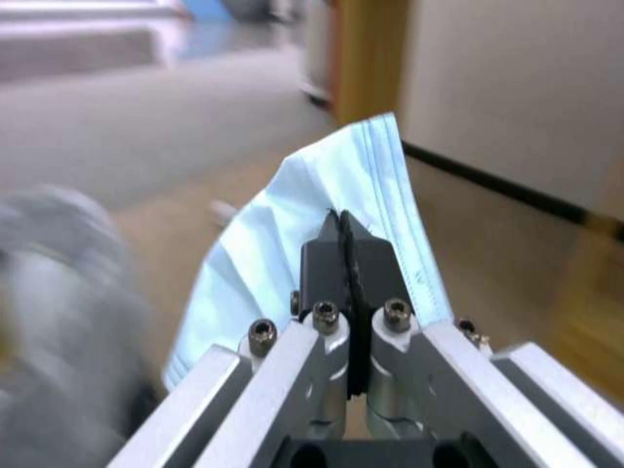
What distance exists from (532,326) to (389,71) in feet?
2.42

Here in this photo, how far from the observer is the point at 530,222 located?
1.11 meters

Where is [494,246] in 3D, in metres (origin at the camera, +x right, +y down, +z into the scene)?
(0.593, 0.032, 1.007)

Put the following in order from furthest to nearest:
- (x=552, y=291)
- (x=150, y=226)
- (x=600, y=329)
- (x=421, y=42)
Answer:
(x=421, y=42), (x=150, y=226), (x=552, y=291), (x=600, y=329)

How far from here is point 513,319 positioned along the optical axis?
0.78 m

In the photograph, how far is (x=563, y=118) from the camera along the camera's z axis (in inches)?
42.73

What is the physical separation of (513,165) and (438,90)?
38.7 cm

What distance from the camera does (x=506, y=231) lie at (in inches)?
41.86

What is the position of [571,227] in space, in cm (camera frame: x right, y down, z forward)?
(91.6, -1.5, 109.1)

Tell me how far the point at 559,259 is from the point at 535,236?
0.10 metres

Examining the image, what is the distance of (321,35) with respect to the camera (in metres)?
1.93

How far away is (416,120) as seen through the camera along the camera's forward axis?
1.47m

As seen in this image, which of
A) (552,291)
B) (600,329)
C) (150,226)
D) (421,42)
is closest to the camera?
(600,329)

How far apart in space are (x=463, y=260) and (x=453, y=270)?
0.202 ft

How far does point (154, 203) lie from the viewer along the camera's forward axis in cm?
118.5

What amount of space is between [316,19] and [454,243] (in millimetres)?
1414

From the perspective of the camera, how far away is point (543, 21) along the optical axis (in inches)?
41.61

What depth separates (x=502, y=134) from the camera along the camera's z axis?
1232 mm

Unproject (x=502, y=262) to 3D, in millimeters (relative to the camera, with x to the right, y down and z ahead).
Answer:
(580, 69, 942)

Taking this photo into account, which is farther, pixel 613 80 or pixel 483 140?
pixel 483 140

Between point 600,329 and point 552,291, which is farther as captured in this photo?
point 552,291

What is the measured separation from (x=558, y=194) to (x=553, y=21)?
0.45 meters
